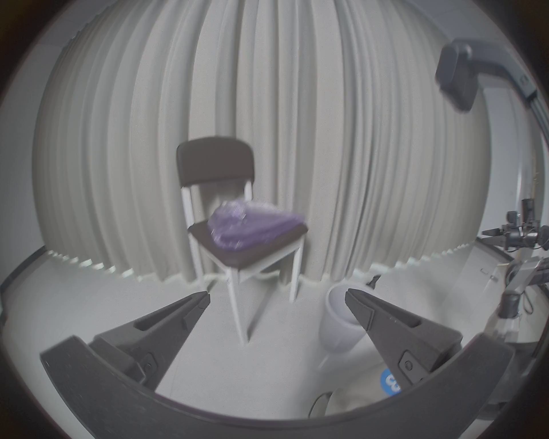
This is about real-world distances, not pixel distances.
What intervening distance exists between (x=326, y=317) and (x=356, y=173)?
65.4 centimetres

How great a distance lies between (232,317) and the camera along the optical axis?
24.93 inches

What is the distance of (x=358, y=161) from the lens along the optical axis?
646 mm

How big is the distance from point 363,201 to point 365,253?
0.406 metres

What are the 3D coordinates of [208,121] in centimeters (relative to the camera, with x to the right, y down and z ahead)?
(-31.2, -47.0, 59.3)

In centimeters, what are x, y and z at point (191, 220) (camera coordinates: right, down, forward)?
(-36.2, 0.1, 60.3)

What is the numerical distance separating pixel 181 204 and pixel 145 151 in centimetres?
33.5

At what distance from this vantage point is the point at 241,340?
499 millimetres

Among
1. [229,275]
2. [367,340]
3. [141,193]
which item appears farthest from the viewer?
[141,193]

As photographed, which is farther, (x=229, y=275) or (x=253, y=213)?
(x=253, y=213)

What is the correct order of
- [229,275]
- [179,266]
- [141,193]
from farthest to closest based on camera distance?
1. [179,266]
2. [141,193]
3. [229,275]

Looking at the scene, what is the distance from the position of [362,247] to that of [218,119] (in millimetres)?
1148

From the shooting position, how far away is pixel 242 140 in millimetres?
721

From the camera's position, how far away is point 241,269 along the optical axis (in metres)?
0.377

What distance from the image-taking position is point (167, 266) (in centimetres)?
78.7

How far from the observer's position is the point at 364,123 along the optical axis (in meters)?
0.590

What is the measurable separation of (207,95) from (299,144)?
51.3 cm

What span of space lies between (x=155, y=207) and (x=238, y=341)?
77.2cm

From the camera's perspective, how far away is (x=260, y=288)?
2.738 feet

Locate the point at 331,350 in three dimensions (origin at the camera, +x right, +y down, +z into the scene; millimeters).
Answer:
(237, 540, 465)

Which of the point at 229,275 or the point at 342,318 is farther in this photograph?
the point at 342,318

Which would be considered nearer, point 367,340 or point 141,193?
point 367,340

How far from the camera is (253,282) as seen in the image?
2.921ft
